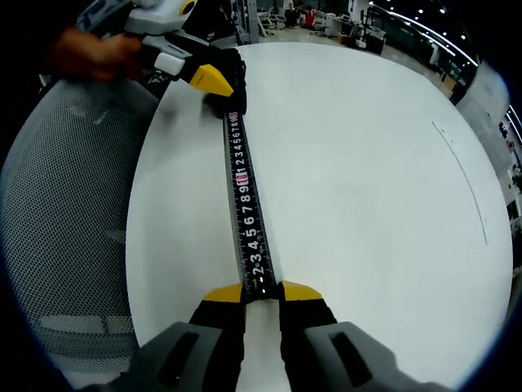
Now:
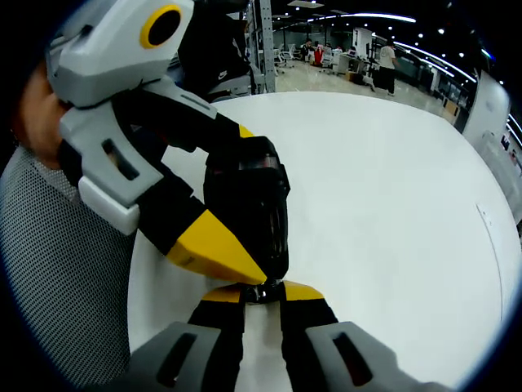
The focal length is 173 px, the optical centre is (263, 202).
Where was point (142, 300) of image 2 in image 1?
[152, 149]
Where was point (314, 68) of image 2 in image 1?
[305, 30]
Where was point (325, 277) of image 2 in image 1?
[270, 115]
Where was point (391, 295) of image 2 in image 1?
[321, 129]
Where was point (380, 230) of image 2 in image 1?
[313, 101]
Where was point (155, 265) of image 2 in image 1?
[165, 129]
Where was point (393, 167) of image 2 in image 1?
[336, 79]
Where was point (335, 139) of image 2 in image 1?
[292, 65]
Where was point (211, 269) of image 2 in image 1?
[205, 79]
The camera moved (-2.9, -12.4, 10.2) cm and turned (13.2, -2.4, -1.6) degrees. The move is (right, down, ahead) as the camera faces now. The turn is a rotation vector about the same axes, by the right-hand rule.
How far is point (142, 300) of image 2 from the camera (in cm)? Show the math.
Same point in image 1: (152, 149)
Lens distortion: too large to triangulate
Depth by eye ≈ 11.4 cm
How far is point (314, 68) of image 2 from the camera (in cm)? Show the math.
Same point in image 1: (305, 30)
Lens distortion: too large to triangulate
Depth by eye ≈ 387.9 cm
